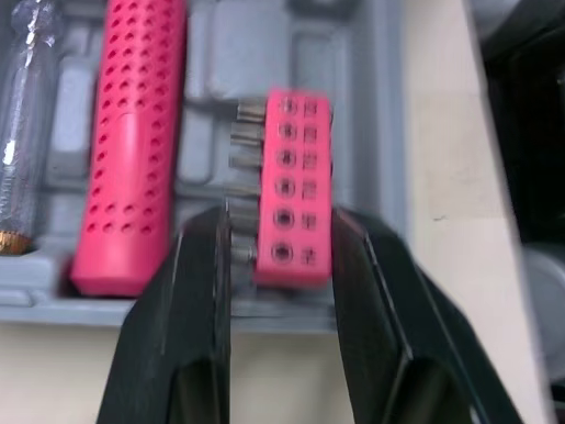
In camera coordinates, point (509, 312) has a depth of 12.8 centimetres.
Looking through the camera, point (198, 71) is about 11.6 centimetres away.
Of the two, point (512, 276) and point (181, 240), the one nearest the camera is point (181, 240).
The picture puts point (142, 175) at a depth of 10.1 centimetres.
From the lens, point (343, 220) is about 8.5 centimetres away.
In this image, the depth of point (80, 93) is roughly 11.0 centimetres.
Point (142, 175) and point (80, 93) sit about 3.1 centimetres from each other.
